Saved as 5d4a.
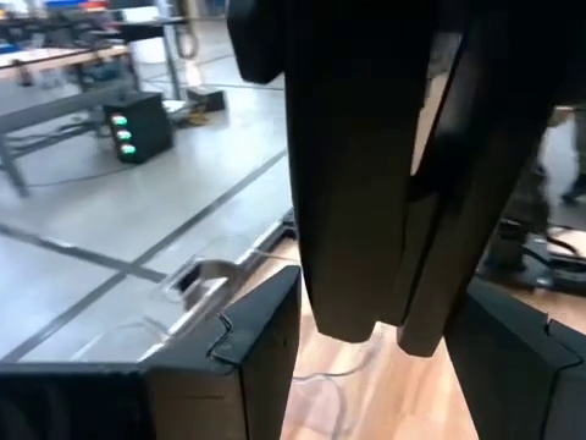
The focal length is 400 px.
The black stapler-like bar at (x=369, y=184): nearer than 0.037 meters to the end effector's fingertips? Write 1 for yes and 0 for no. 0
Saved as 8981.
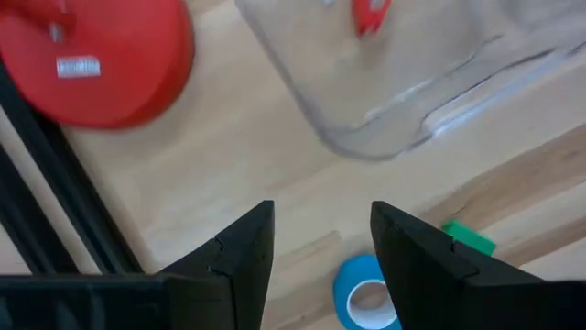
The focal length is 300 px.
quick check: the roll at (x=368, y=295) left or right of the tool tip right
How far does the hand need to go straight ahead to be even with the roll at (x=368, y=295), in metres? 0.111 meters
